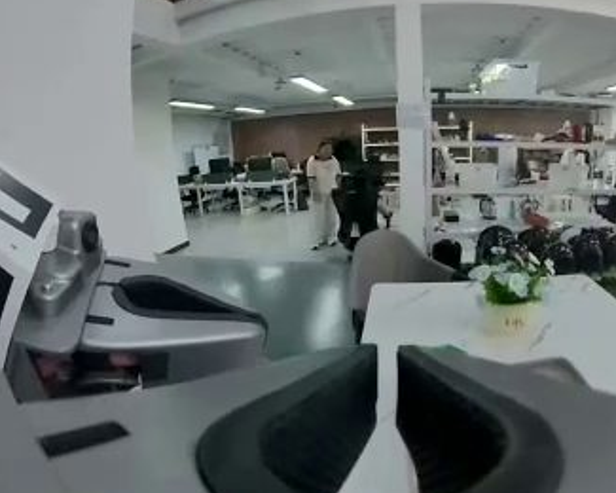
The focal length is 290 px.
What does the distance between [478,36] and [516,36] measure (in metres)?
0.50

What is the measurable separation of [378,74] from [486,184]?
3.31 meters

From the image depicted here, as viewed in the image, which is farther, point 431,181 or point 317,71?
point 317,71

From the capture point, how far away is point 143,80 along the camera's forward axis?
350.3 centimetres

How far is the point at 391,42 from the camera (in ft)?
9.66

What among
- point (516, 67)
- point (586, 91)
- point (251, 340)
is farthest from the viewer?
point (586, 91)

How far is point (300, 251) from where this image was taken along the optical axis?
387.1 centimetres

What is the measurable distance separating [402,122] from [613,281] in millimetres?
2230

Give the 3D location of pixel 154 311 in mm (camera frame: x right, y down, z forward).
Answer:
(-86, 37, 159)

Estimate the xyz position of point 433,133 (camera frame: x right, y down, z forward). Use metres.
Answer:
(1.041, -0.962, 2.159)

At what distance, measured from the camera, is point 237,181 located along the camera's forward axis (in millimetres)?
5835

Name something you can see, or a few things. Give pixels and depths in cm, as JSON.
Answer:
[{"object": "flower pot", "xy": [512, 291], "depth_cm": 46.8}]

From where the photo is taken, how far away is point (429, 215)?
2339 millimetres

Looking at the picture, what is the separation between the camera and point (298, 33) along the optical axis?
2.95m

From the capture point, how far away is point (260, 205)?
626.7 cm

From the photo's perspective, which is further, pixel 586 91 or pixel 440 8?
pixel 586 91

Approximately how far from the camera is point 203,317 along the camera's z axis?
0.558 ft

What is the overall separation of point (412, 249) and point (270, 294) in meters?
1.85
